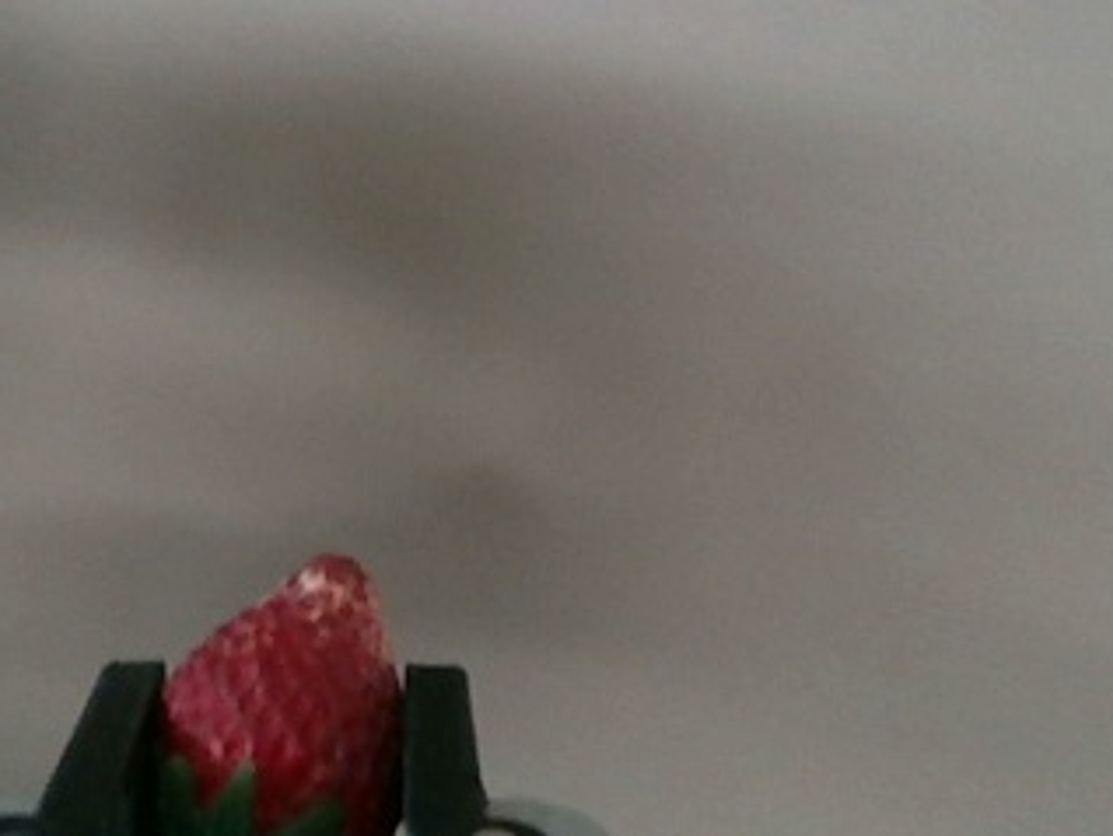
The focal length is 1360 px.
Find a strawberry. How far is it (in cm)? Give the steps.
Pixel: (285, 736)
Opposite edges: (159, 736), (400, 736)
Size in pixels = 400 - 159 = 241 px
Actual size: about 2.6 cm
Depth = focal length * actual size / size in pixels = 1360 * 2.6 / 241 = 14.7 cm
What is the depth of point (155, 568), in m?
0.242
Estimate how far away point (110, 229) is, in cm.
22.7
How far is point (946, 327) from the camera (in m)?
0.223
